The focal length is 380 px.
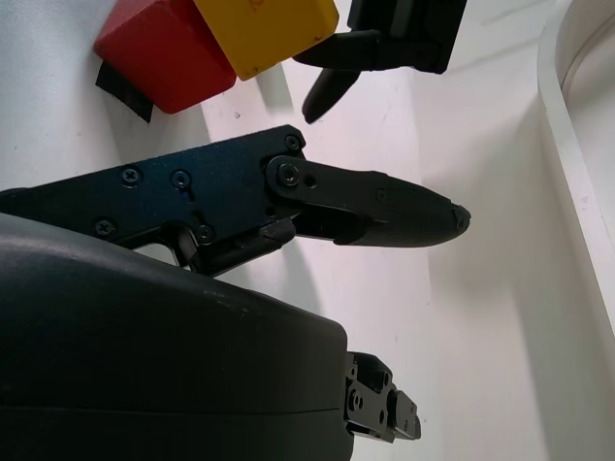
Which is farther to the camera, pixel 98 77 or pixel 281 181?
pixel 98 77

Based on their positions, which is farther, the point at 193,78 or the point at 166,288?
the point at 193,78

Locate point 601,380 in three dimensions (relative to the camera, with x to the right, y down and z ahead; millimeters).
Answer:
(345, 176, 435)

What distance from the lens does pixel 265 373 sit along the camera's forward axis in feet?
0.237

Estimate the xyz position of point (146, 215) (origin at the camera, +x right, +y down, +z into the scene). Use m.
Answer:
(-0.033, -0.003, 0.078)

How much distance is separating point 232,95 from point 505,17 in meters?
0.691

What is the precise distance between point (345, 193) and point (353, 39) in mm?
134

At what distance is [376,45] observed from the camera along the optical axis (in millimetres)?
201

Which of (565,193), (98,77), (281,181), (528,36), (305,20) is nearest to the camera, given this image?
(281,181)

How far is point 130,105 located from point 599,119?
721 millimetres

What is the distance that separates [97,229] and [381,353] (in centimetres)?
29.7

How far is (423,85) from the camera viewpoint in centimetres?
72.4

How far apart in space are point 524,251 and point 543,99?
0.728 ft

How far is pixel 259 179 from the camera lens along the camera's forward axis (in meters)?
0.090

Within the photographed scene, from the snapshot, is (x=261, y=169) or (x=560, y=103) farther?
(x=560, y=103)

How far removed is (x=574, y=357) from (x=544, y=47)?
1.522 ft

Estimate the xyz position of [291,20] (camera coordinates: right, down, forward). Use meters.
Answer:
(-0.006, -0.074, 0.135)

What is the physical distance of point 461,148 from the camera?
63.9cm

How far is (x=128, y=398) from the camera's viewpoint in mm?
55

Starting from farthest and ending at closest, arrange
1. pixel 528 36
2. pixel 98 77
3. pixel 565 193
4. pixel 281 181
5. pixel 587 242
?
1. pixel 528 36
2. pixel 565 193
3. pixel 587 242
4. pixel 98 77
5. pixel 281 181

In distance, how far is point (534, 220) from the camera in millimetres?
541

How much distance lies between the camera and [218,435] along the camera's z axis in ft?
0.209

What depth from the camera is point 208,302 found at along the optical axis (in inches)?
2.59
